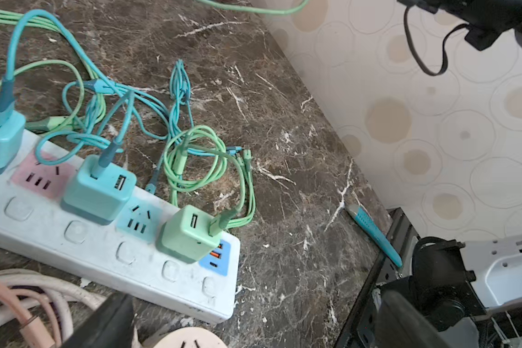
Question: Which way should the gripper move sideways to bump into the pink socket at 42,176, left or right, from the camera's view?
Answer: Left

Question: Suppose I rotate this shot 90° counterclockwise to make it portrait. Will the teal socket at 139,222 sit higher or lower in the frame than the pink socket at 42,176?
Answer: Higher

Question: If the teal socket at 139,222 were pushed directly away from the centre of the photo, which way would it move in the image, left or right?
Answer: Left

